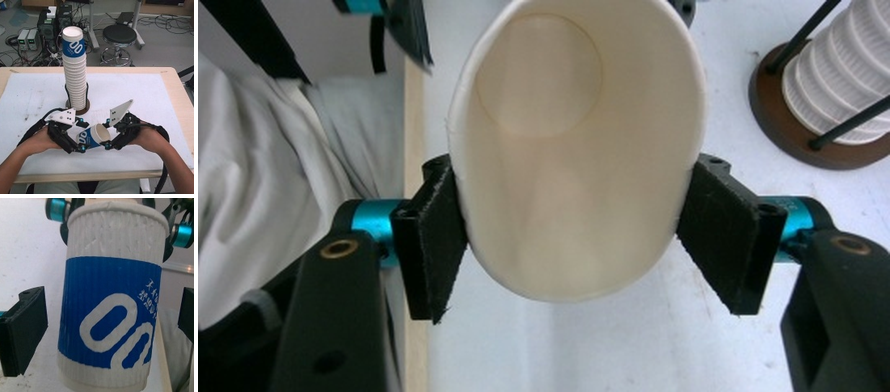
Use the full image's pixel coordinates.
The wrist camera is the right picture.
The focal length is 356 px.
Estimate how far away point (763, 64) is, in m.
0.263
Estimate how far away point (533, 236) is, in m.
0.119
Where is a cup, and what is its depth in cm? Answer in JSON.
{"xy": [565, 139], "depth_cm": 15.9}
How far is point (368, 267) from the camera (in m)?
0.064
